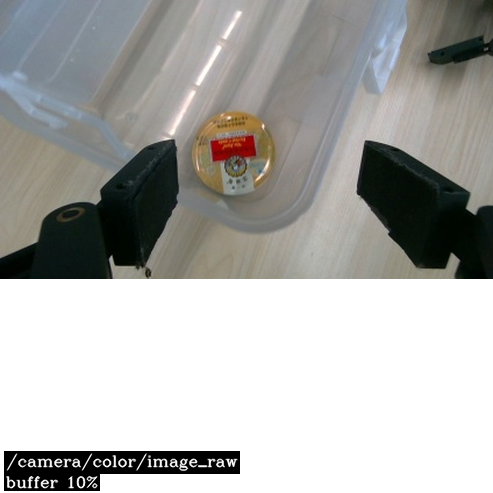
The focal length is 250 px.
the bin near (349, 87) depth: 25.2 cm
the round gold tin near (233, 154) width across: 6.9 cm
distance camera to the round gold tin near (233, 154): 20.9 cm
